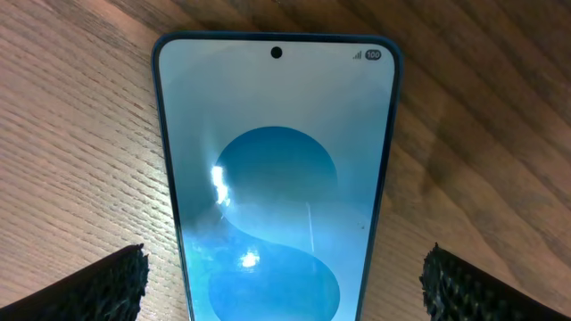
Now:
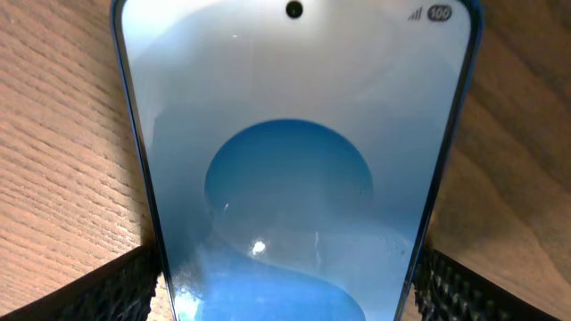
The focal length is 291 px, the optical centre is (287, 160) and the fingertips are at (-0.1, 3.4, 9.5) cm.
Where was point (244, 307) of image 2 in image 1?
[240, 275]
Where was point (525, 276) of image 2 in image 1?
[464, 249]
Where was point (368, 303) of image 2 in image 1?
[338, 270]
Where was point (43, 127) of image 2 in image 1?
[91, 134]
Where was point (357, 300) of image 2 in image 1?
[330, 268]
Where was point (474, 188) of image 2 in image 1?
[416, 178]
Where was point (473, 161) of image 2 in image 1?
[413, 157]
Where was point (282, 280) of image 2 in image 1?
[271, 252]
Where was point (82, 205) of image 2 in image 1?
[115, 195]
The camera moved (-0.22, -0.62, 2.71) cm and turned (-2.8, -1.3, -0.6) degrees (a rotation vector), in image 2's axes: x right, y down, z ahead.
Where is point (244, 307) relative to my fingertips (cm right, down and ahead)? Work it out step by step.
Same point in image 1: (240, 275)
Lens distortion: small
Without the rotation = (240, 275) rotated by (2.8, 1.3, 0.6) degrees = (246, 258)
Shift in y = 258 - 307 = -49 px
Pixels from centre = 258 - 160 = 98 px
Depth = (focal length · move down - pixels from centre · move ahead) / shift = (291 · (-0.62) - 98 · 2.71) / (-49) = (-180.42 - 265.58) / (-49) = -446 / (-49) = 9.1 cm
Right of the camera = (x - centre x) · depth / focal length = (244 - 287) · 9.1 / 291 = -1.3 cm
Down from the camera = (y - centre y) · depth / focal length = (307 - 160) · 9.1 / 291 = 4.6 cm
From the fingertips = (right, down, depth) - fingertips = (-1.3, 4.6, 9.1) - (-0.1, 3.4, 9.5) = (-1.2, 1.2, -0.4) cm
Is that point where the fingertips would close? yes
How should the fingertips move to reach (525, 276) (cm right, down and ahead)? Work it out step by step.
Same point in image 1: (464, 249)
Lens distortion: small
Without the rotation = (464, 249) rotated by (2.8, 1.3, 0.6) degrees = (470, 237)
Shift in x = 470 - 525 = -55 px
Pixels from centre = 470 - 287 = 183 px
Depth = (focal length · move right - pixels from centre · move ahead) / shift = (291 · (-0.22) - 183 · 2.71) / (-55) = (-64.02 - 495.93) / (-55) = -559.95 / (-55) = 10.2 cm
Right of the camera ≈ 8.5 cm
Down from the camera ≈ 4.1 cm
From the fingertips = (right, down, depth) - fingertips = (8.5, 4.1, 10.2) - (-0.1, 3.4, 9.5) = (8.6, 0.7, 0.7) cm
Is that point where the fingertips would close? no
